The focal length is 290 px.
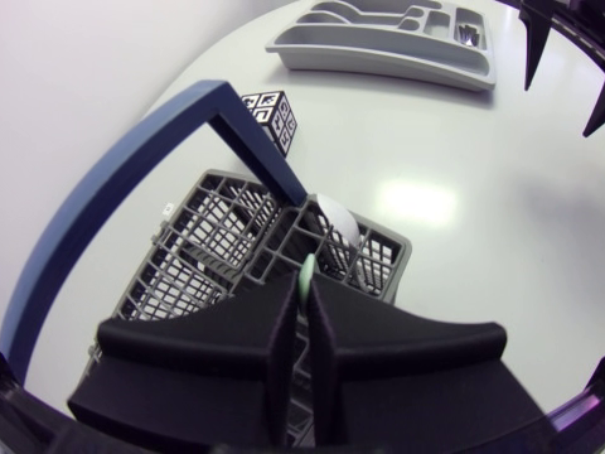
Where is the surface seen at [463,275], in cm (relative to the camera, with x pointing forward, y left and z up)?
(22.5, -14.3, -4.6)

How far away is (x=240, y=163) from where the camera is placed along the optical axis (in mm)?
360

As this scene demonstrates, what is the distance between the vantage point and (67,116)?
375 millimetres

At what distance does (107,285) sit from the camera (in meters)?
0.33

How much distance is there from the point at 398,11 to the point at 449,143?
15.22 inches

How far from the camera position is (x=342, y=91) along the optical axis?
14.86 inches

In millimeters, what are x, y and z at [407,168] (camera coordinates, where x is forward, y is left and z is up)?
(290, -114, 62)

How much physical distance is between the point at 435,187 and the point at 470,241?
69mm

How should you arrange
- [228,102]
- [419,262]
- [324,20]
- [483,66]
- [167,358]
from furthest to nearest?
[324,20] → [483,66] → [419,262] → [228,102] → [167,358]

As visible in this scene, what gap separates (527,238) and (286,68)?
0.45m

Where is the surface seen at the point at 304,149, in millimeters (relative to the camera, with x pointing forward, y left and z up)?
(341, -2, 95)

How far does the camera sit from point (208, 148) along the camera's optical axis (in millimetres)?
394

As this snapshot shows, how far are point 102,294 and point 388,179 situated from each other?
40.2 cm

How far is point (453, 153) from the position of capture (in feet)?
0.93

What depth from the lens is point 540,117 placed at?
26.8 centimetres

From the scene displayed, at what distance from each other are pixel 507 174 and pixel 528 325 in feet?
0.53

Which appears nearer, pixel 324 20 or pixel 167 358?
pixel 167 358

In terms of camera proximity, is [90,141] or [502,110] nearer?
[502,110]

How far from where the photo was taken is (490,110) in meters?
0.29

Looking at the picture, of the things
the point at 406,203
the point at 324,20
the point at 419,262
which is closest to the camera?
the point at 419,262

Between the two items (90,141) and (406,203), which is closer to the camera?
(406,203)

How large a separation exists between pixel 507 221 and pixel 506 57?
33.5cm

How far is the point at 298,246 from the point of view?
6.38 inches
